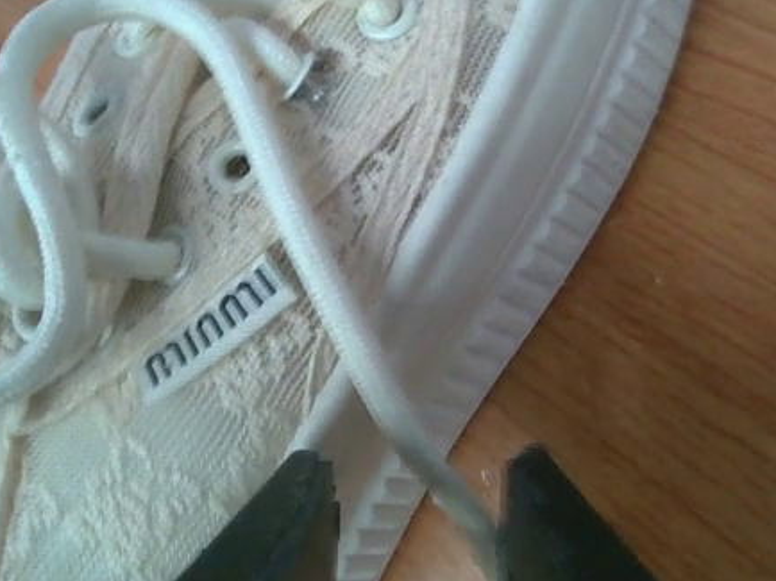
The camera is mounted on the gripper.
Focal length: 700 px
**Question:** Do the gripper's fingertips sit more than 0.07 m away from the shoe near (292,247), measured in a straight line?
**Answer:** No

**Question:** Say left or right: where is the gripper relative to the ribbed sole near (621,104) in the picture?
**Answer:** Left

